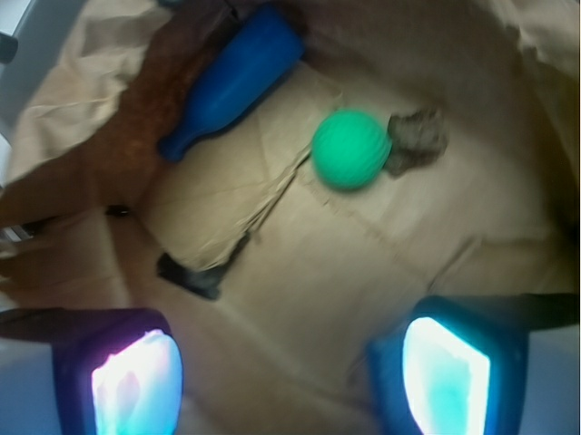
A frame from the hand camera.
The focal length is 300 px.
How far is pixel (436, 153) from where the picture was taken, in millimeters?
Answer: Approx. 149 mm
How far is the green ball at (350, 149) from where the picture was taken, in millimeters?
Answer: Approx. 142 mm
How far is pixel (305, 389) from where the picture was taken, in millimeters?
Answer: Approx. 189 mm
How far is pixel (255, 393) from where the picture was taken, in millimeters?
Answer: Approx. 188 mm
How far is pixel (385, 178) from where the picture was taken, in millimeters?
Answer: Approx. 173 mm
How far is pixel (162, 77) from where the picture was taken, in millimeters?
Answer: Approx. 179 mm
